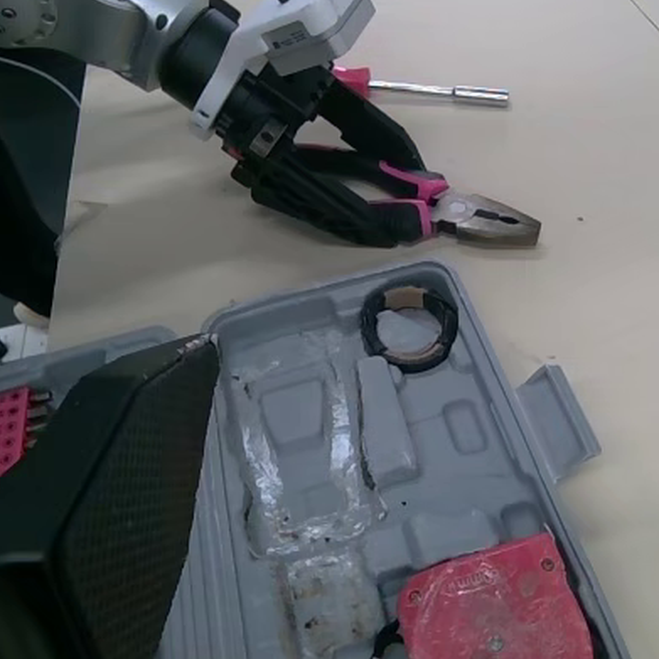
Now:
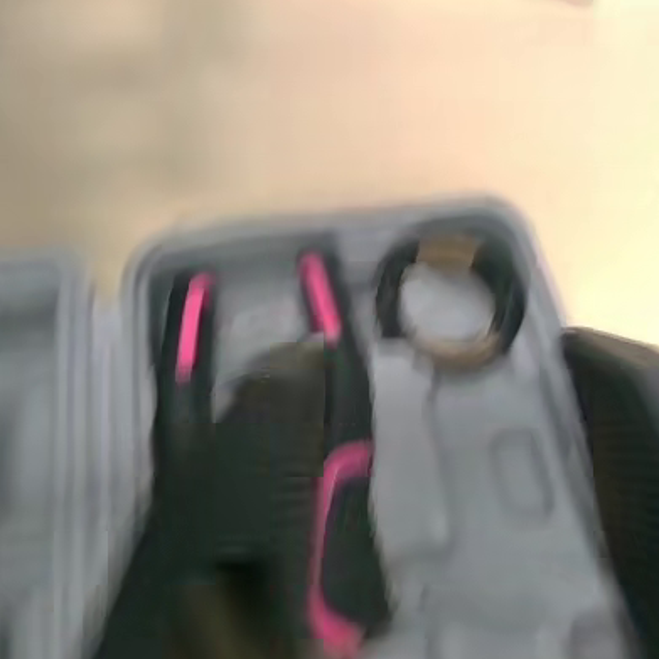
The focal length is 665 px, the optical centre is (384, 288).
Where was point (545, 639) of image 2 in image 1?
[480, 519]
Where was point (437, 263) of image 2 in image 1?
[400, 308]
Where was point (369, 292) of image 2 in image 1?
[356, 331]
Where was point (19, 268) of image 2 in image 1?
[136, 340]
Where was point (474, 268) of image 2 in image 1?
[424, 308]
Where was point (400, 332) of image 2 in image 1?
[376, 352]
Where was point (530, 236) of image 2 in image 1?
[457, 282]
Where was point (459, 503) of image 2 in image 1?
[422, 447]
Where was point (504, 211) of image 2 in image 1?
[439, 270]
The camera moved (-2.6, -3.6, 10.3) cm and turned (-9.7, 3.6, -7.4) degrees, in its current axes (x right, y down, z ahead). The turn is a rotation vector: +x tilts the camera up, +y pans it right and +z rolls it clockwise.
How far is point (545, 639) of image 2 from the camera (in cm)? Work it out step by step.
Same point in image 1: (480, 519)
Lens distortion: small
Corrected for the turn = (480, 519) rotated by (9.7, -3.6, 7.4) degrees = (413, 405)
Shift in y = 405 - 639 = -234 px
Pixels from centre = 405 - 288 = 117 px
Depth = (focal length × move down - pixels from centre × move ahead) / shift = (665 × (-3.6) - 117 × 10.3) / (-234) = (-2394 - 1205.1) / (-234) = -3599.1 / (-234) = 15.4 cm
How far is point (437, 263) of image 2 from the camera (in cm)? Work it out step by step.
Same point in image 1: (400, 308)
Lens distortion: small
Corrected for the turn = (400, 308) rotated by (9.7, -3.6, 7.4) degrees = (363, 194)
Shift in x = 363 - 437 = -74 px
Pixels from centre = 363 - 384 = -21 px
Depth = (focal length × move right - pixels from centre × move ahead) / shift = (665 × (-2.6) - (-21) × 10.3) / (-74) = (-1729 - (-216.3)) / (-74) = -1512.7 / (-74) = 20.4 cm
